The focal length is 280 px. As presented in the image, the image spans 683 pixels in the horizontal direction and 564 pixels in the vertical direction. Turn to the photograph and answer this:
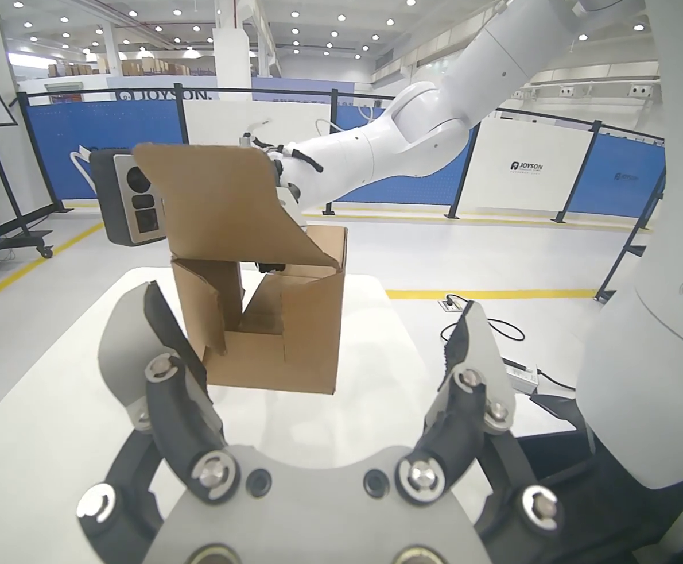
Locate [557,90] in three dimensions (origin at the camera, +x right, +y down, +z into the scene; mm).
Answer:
(3420, -3031, 4339)

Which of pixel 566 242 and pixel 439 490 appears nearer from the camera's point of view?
pixel 439 490

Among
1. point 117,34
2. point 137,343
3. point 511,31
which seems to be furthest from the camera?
point 117,34

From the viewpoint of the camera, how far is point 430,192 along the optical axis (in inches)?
128.75

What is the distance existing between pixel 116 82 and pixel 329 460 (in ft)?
15.845

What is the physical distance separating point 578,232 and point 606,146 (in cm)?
101.2

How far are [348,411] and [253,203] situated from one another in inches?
13.45

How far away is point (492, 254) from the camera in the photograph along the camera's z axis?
249.8 centimetres

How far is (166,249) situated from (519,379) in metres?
2.418

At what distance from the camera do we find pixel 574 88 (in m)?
4.141

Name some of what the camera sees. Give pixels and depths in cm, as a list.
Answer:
- carton [280, 338]: 13.3 cm

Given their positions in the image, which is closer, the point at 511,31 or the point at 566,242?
the point at 511,31

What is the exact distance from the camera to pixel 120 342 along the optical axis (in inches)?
2.95

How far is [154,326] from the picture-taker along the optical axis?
0.270ft

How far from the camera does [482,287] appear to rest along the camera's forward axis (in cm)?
197.5

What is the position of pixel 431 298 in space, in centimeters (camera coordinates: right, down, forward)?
(57.1, 10.8, 178.8)

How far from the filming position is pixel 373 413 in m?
0.365

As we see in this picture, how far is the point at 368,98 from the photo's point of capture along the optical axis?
2.724 metres
